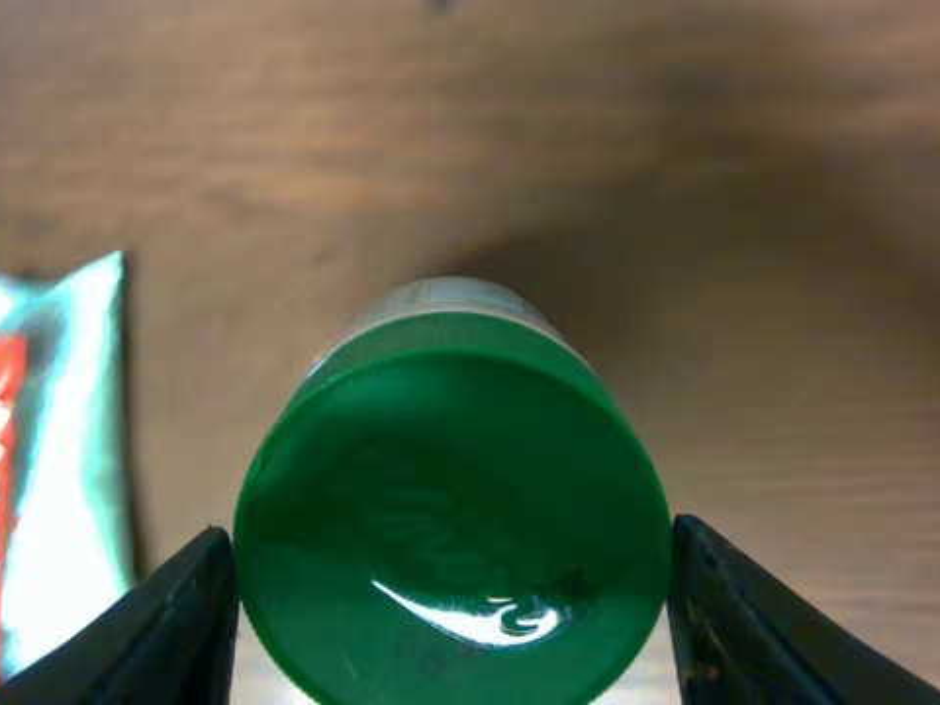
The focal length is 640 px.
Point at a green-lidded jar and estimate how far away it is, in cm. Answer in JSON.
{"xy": [453, 549], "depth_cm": 8.3}
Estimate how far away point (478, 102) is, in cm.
22.6
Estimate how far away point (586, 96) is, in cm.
22.0
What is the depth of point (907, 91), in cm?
20.3
